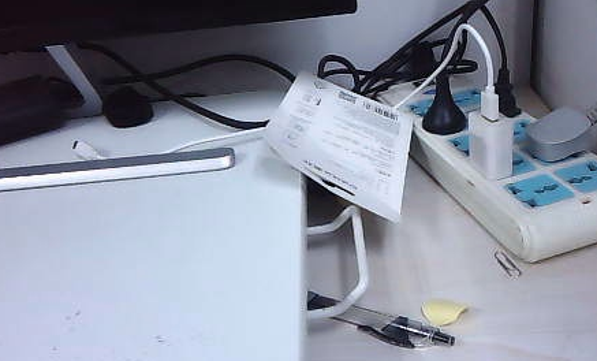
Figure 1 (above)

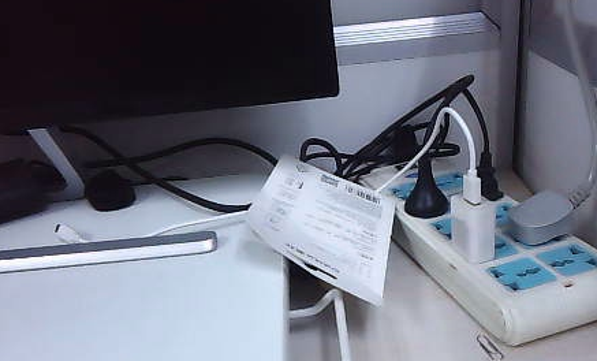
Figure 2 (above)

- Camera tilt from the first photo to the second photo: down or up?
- Up
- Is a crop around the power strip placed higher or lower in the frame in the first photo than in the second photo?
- Higher
